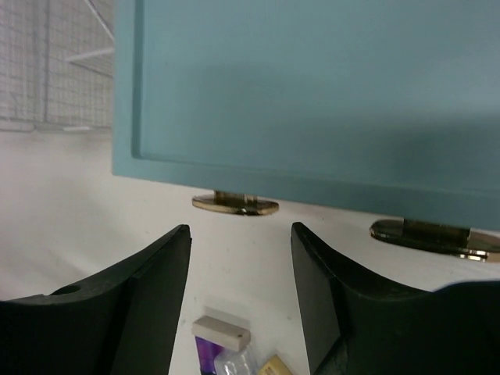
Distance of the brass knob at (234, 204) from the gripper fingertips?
24 millimetres
